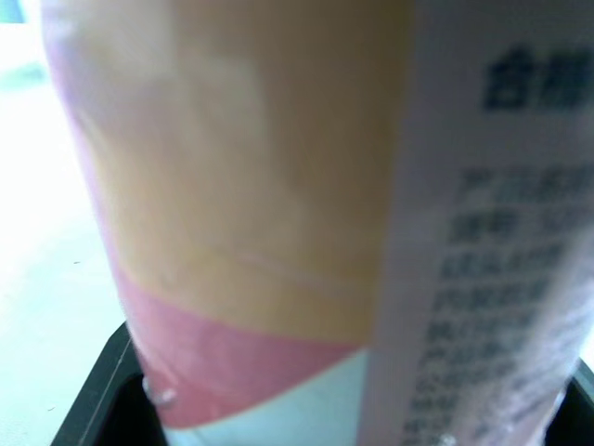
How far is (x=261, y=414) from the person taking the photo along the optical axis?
0.197 ft

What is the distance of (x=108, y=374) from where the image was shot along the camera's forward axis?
62mm

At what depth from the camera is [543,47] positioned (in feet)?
0.13

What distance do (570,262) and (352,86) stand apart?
40mm

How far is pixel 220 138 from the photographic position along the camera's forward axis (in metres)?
0.05

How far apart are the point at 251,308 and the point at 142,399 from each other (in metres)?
0.03

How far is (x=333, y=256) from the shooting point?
48mm

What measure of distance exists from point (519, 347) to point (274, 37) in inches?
2.21

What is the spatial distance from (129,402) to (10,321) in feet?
0.35

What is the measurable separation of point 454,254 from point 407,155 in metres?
0.01

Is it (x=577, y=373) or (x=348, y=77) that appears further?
(x=577, y=373)

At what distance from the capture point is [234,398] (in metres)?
0.06

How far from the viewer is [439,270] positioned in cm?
4.7

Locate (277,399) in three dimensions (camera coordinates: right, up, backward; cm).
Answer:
(-0.3, -2.8, -5.8)

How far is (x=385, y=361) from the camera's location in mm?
52

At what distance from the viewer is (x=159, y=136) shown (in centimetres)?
4.9

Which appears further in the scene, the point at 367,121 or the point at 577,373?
the point at 577,373

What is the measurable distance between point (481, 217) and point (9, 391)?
142 millimetres

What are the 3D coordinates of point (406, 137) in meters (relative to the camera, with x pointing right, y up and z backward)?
(0.013, 0.010, -0.042)

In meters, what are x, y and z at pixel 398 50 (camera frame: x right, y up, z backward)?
(0.011, 0.019, -0.040)
